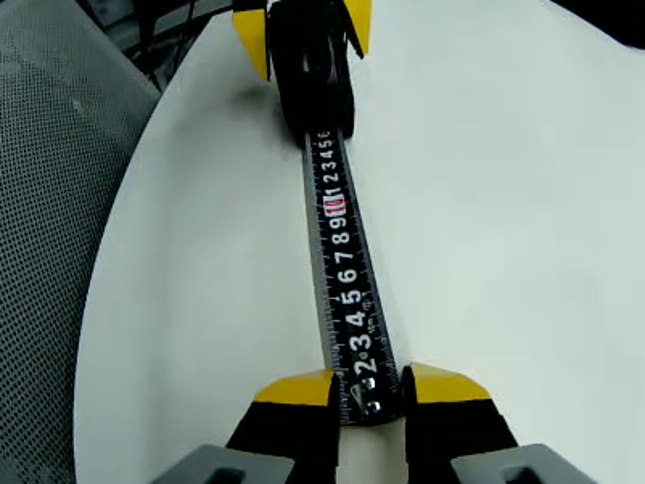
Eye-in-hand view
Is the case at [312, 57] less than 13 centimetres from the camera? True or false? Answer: false
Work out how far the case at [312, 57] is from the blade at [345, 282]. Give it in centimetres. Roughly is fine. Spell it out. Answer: twelve centimetres
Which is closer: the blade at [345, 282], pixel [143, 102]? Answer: the blade at [345, 282]
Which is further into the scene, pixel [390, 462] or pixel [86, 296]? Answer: pixel [86, 296]
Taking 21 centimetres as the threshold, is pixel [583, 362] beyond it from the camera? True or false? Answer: false
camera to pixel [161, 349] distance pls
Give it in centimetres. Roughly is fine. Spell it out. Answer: fifteen centimetres
